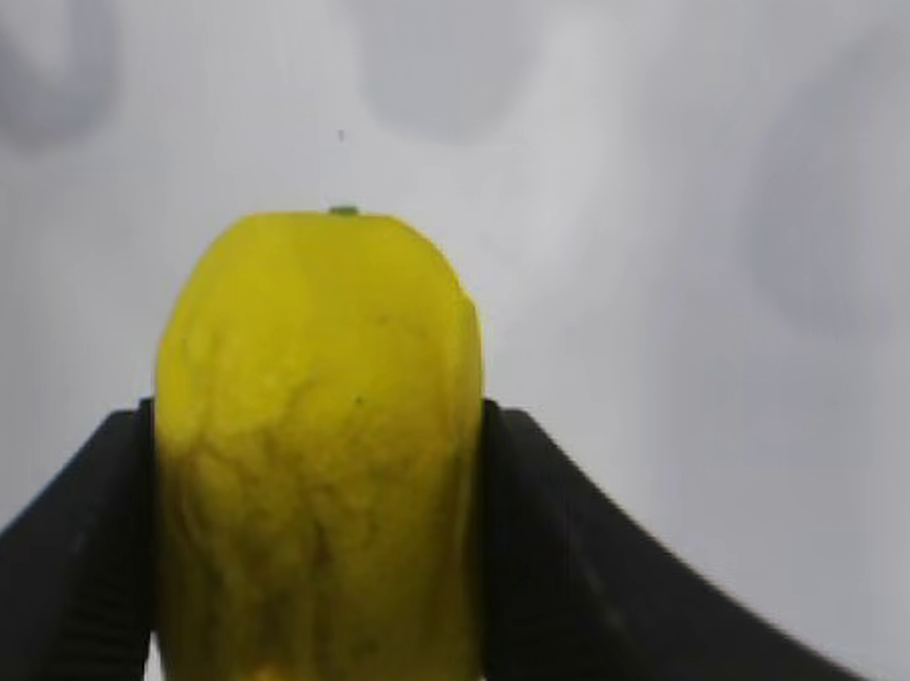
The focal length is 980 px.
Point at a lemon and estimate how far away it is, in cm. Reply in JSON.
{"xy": [321, 371], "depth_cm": 9.7}
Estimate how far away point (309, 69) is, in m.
0.263
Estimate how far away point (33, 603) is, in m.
0.077
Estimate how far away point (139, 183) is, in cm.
26.3
